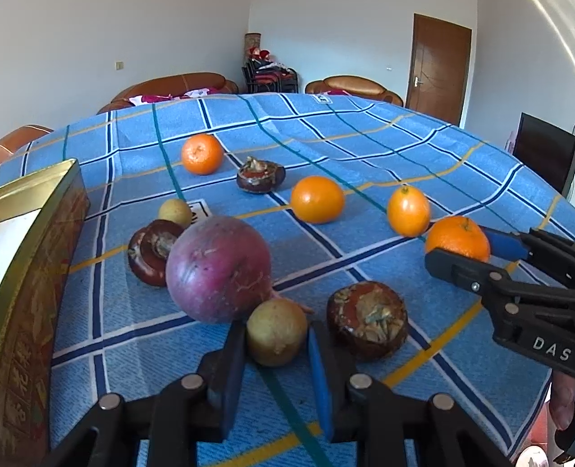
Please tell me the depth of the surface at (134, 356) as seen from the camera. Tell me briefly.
In this image, the depth of the surface at (134, 356) is roughly 107 millimetres.
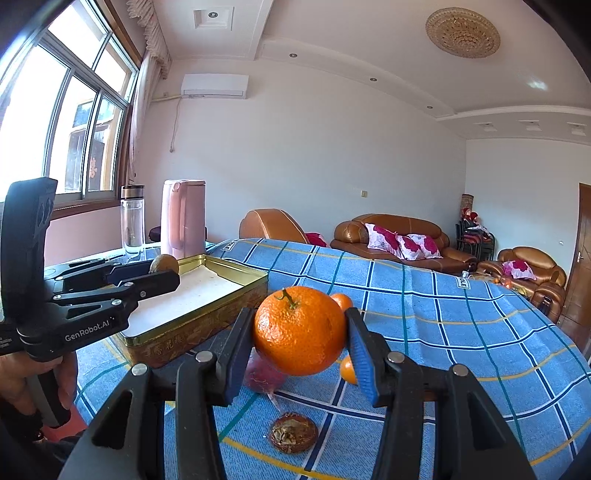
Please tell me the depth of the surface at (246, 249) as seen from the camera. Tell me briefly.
In this image, the depth of the surface at (246, 249) is roughly 603 millimetres.
